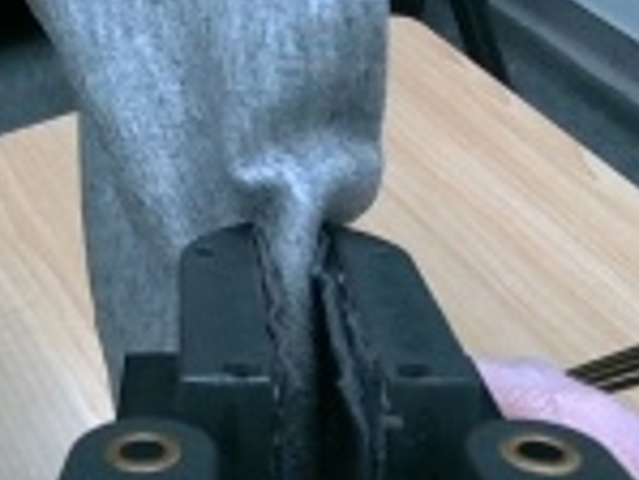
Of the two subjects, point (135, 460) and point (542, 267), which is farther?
point (542, 267)

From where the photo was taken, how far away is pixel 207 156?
0.356 ft

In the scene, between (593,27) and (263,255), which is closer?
(263,255)

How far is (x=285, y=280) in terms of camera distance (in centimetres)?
9.8

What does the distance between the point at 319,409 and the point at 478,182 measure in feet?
1.662

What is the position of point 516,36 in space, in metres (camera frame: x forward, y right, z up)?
(1.814, 0.365, 0.384)

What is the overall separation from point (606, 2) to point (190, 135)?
1.735 m

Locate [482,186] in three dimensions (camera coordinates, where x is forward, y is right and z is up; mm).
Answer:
(587, 97, 33)

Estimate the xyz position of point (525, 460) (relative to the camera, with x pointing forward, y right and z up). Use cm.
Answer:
(7.0, 1.5, -1.6)

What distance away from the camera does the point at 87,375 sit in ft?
1.502

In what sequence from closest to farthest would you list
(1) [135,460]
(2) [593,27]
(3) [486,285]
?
(1) [135,460]
(3) [486,285]
(2) [593,27]

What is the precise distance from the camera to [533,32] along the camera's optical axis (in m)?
1.821

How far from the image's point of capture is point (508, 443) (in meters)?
0.071

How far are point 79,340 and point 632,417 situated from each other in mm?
305

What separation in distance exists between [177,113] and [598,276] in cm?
46.4

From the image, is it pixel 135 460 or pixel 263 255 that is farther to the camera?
pixel 263 255

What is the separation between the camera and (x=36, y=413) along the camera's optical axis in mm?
439

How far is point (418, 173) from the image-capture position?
0.591 m

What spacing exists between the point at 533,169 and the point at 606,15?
123.4cm

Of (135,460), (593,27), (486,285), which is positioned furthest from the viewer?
(593,27)

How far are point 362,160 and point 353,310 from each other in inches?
1.13

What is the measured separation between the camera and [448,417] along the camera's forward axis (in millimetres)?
76

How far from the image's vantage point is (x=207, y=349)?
7.9cm
